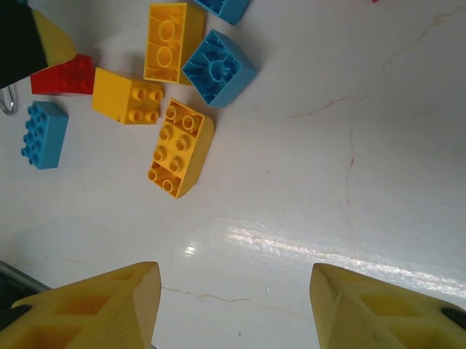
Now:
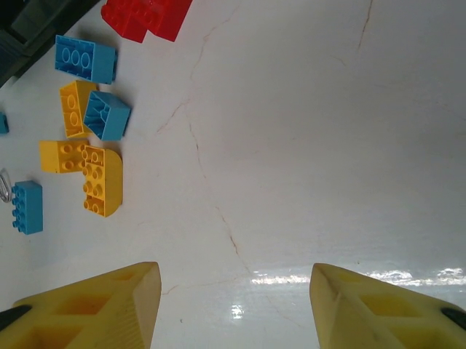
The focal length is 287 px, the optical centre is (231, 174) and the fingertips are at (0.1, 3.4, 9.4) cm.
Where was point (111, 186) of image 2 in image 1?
[194, 162]
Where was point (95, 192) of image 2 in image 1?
[173, 165]
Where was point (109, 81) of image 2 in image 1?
[235, 20]
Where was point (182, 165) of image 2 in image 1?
[315, 174]
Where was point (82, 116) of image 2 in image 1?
[183, 60]
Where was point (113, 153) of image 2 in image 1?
[210, 122]
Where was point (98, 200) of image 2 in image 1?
[170, 173]
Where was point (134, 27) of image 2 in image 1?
out of view
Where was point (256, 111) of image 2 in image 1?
out of view
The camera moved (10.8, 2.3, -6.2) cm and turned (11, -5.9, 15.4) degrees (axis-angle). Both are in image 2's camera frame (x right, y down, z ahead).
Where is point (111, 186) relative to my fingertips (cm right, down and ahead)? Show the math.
Same point in image 1: (194, 162)
Lens distortion: small
Without the rotation = (194, 162) rotated by (-11, 5.9, -15.4) degrees = (229, 223)
Shift in x = 229 - 111 = 118 px
Pixels from centre = 229 - 231 = -2 px
Depth = (focal length × move right - pixels from centre × move ahead) / shift = (287 × 10.8 - (-2) × (-6.2)) / 118 = (3099.6 - 12.4) / 118 = 3087.2 / 118 = 26.2 cm
Right of the camera = (x - centre x) × depth / focal length = (111 - 231) × 26.2 / 287 = -11.0 cm
Down from the camera = (y - centre y) × depth / focal length = (186 - 174) × 26.2 / 287 = 1.1 cm
Offset = (right, down, depth) - fingertips = (-11.0, 1.1, 26.2) - (0.1, 3.4, 9.4) = (-11.1, -2.3, 16.8) cm
Between the fingers? no
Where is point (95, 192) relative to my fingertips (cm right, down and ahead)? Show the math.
Same point in image 1: (173, 165)
Lens distortion: small
Without the rotation = (173, 165) rotated by (-11, 5.9, -15.4) degrees = (209, 232)
Shift in x = 209 - 95 = 114 px
Pixels from centre = 209 - 231 = -22 px
Depth = (focal length × move right - pixels from centre × move ahead) / shift = (287 × 10.8 - (-22) × (-6.2)) / 114 = (3099.6 - 136.4) / 114 = 2963.2 / 114 = 26.0 cm
Right of the camera ≈ -12.5 cm
Down from the camera ≈ 1.6 cm
Offset = (right, down, depth) - fingertips = (-12.5, 1.6, 26.0) - (0.1, 3.4, 9.4) = (-12.6, -1.8, 16.6) cm
Between the fingers? no
